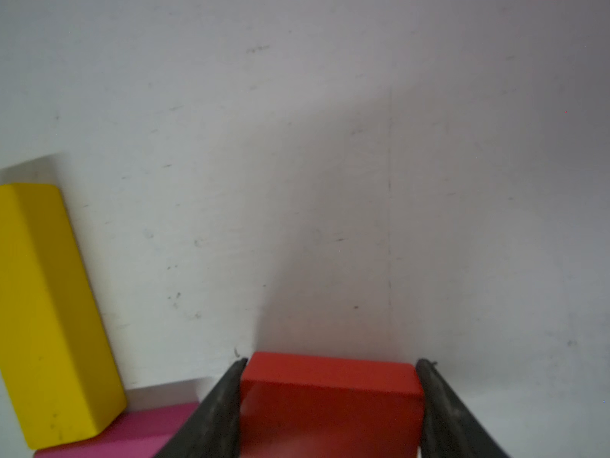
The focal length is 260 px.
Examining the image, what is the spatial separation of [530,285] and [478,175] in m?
0.04

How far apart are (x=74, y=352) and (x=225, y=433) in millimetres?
66

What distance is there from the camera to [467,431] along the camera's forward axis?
0.06m

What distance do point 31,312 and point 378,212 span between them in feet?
0.42

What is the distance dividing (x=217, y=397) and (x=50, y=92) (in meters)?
0.12

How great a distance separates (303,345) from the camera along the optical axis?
0.10 meters

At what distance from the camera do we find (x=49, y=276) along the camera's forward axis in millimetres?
100

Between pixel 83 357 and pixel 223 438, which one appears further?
pixel 83 357

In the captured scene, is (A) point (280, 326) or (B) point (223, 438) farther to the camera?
(A) point (280, 326)

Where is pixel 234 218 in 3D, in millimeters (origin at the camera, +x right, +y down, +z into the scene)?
(-26, -4, 98)

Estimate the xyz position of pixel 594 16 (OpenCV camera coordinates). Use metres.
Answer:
(0.096, -0.066, 0.077)

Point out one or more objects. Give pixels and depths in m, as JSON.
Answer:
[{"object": "single block", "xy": [331, 395], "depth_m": 0.080}, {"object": "magenta block", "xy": [137, 430], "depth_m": 0.104}]

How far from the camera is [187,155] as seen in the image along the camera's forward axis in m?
0.10

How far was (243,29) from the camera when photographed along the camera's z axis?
90 millimetres

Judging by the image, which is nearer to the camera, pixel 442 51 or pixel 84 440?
pixel 442 51

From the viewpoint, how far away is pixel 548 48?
8.0 cm

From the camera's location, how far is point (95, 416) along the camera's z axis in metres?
0.10

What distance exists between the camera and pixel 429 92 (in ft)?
0.28
